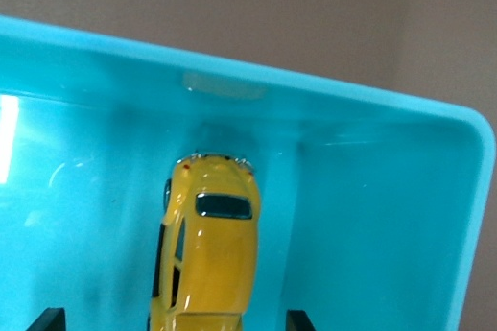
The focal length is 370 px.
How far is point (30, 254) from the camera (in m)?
0.181
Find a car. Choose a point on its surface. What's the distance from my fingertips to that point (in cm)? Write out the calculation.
Where the fingertips would meet: at (177, 317), depth ≈ 16.4 cm
Car: at (204, 274), depth ≈ 15.0 cm
Ahead = object depth − fingertip depth = 15.0 − 16.4 = -1.4 cm
Right of the fingertips ≈ 1.2 cm
Down from the fingertips ≈ -2.3 cm
Distance = √(ahead² + right² + down²) = √((-1.4)² + 1.2² + (-2.3)²) = 2.9 cm
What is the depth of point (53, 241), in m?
0.182
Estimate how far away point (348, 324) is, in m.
0.157
